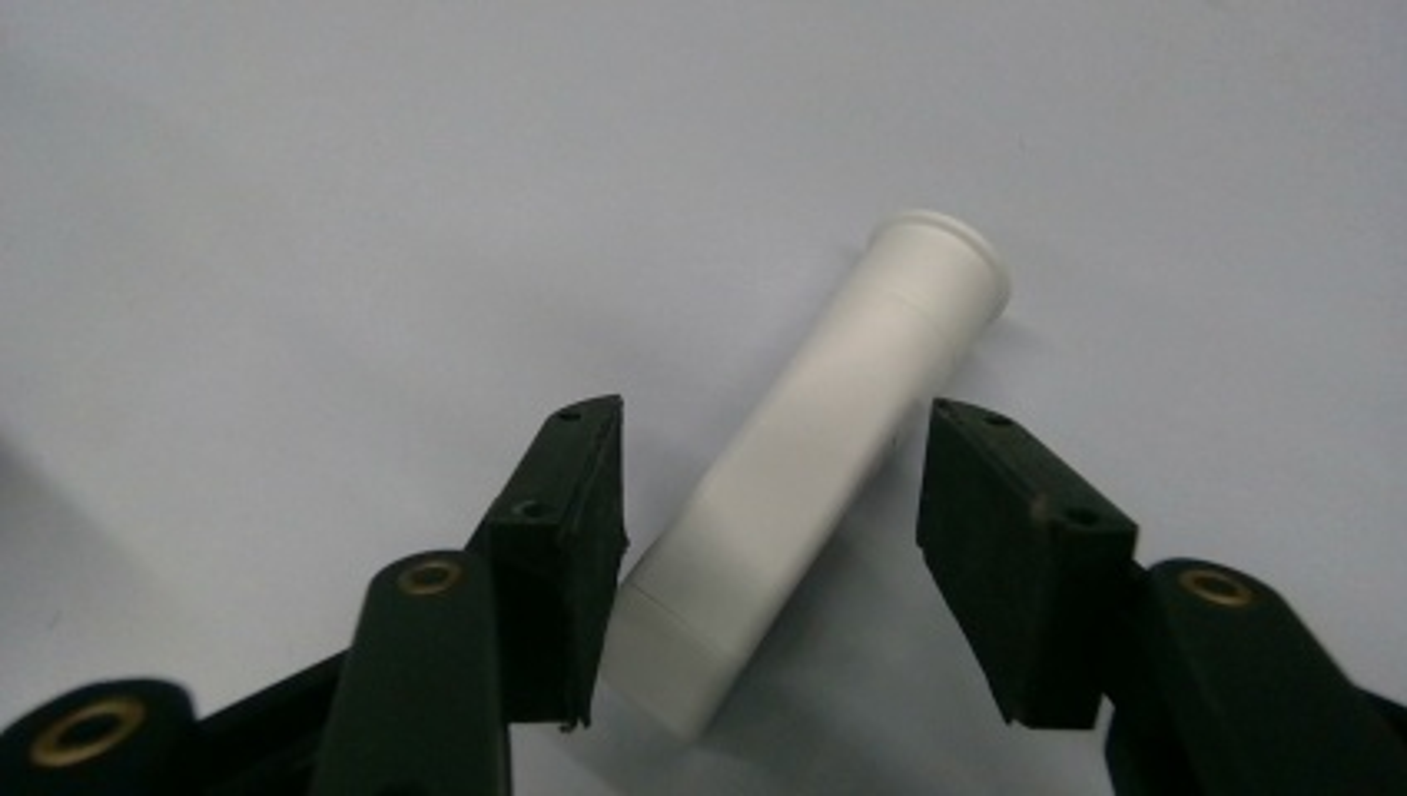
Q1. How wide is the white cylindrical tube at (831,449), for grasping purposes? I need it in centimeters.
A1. 2 cm, roughly.

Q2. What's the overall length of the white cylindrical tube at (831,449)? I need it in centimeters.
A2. Maybe 9 cm.

